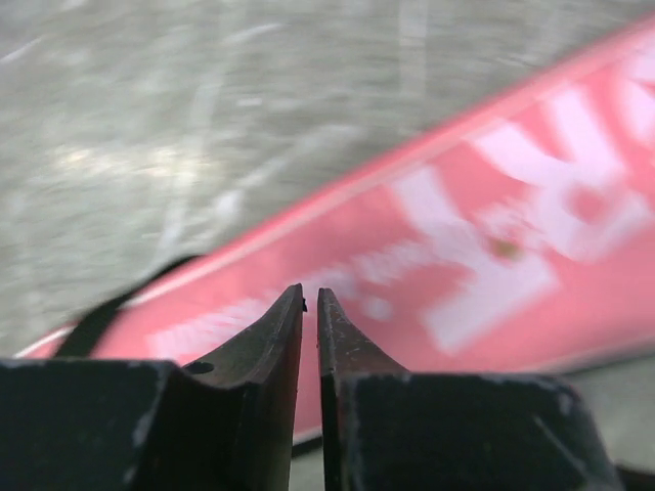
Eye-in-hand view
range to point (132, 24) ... 9 in
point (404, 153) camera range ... 10 in
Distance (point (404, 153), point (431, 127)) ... 1 in
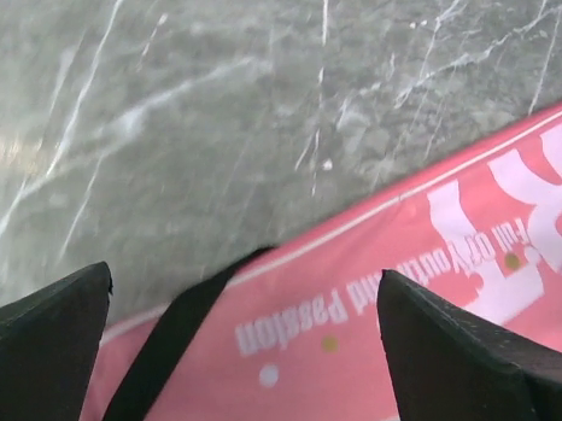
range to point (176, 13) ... 10 in
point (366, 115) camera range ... 12 in
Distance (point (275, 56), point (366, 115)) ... 3 in
